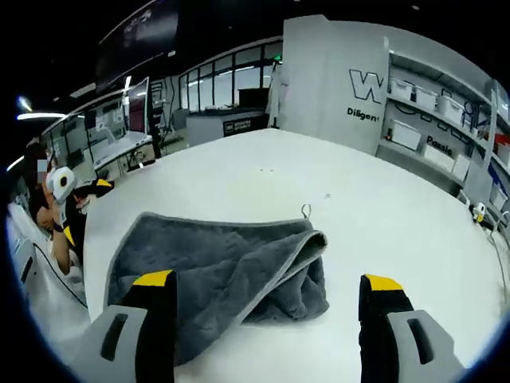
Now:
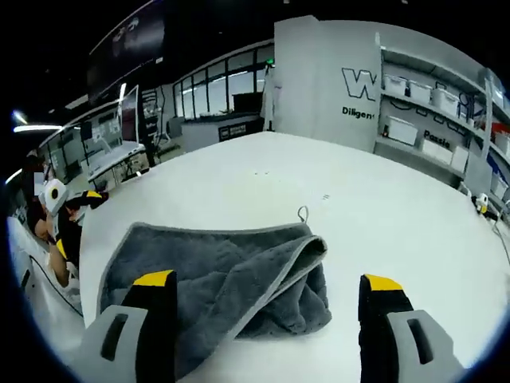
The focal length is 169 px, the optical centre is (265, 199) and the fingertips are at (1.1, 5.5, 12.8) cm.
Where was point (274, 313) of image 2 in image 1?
[278, 298]
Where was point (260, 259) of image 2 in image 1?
[266, 250]
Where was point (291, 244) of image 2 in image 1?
[294, 237]
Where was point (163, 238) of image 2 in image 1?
[172, 229]
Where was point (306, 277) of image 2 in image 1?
[307, 268]
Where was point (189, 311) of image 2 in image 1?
[200, 296]
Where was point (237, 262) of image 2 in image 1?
[245, 252]
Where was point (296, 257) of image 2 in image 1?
[299, 249]
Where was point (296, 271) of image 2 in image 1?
[299, 262]
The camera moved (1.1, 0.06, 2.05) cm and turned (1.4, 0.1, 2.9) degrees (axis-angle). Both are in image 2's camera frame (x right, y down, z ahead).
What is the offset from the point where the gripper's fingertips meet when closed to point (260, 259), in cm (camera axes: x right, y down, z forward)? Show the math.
Same point in image 1: (266, 250)
Lens distortion: small
Without the rotation = (266, 250) rotated by (-1.4, -0.1, -2.9) degrees = (268, 254)
Disparity in x = 268 - 260 = 8 px, too small to triangulate
Depth ≈ 17.8 cm
Right of the camera ≈ -0.6 cm
Down from the camera ≈ 6.7 cm
From the fingertips = (right, down, depth) - fingertips = (-0.6, 6.7, 17.8) - (1.1, 5.5, 12.8) = (-1.7, 1.2, 5.0) cm
Is that point where the fingertips would close? no
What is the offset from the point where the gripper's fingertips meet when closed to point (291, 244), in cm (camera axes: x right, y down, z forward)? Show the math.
Same point in image 1: (294, 237)
Lens distortion: small
Without the rotation = (294, 237) rotated by (-1.4, -0.1, -2.9) degrees = (296, 240)
Disparity in x = 296 - 291 = 5 px, too small to triangulate
Depth ≈ 19.3 cm
Right of the camera ≈ 3.1 cm
Down from the camera ≈ 5.3 cm
From the fingertips = (right, down, depth) - fingertips = (3.1, 5.3, 19.3) - (1.1, 5.5, 12.8) = (2.0, -0.2, 6.5) cm
Is that point where the fingertips would close? no
